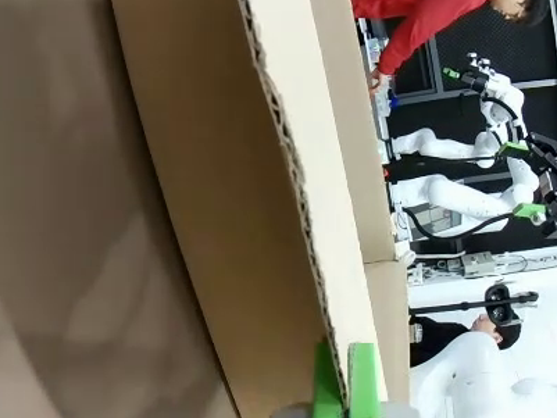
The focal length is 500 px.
Depth to pixel 68,17, please. Answer in centimeters. 19.0
ok so pixel 497,304 and pixel 229,415, which one is further away from the camera in this shot pixel 497,304
Pixel 79,222 is how far from the camera, in centimeters? 18.9
What's the z-distance of pixel 78,207 from the camera, in centimeters? 18.9
What's the distance to pixel 159,386 from the camera position, in centimeters? 22.1
i need the depth for pixel 14,107
Answer in centimeters. 16.0
